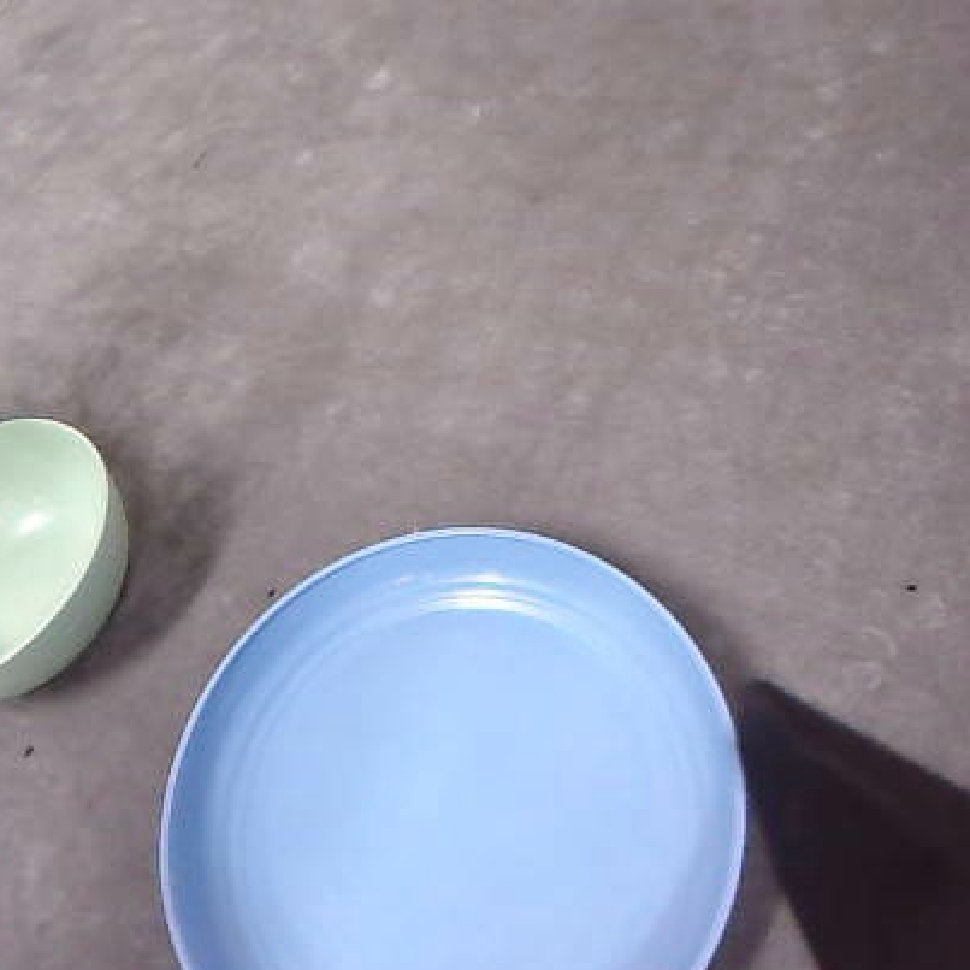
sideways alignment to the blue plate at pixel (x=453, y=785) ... Right 3.9 cm
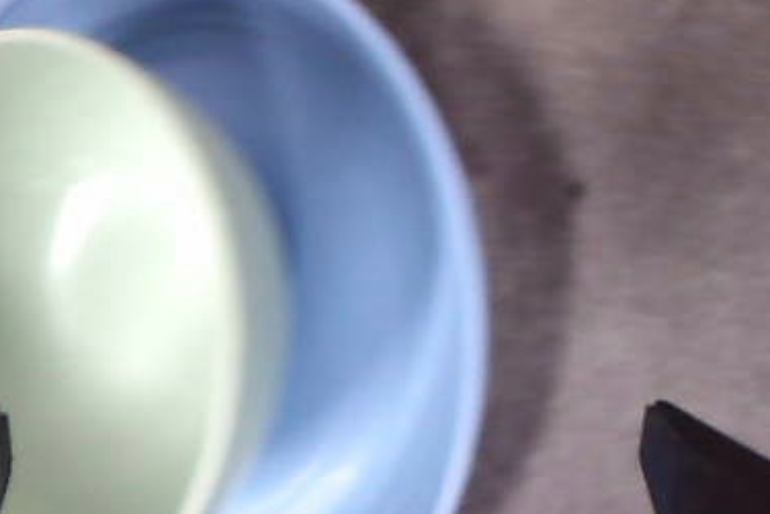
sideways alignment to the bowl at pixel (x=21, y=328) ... Left 9.0 cm
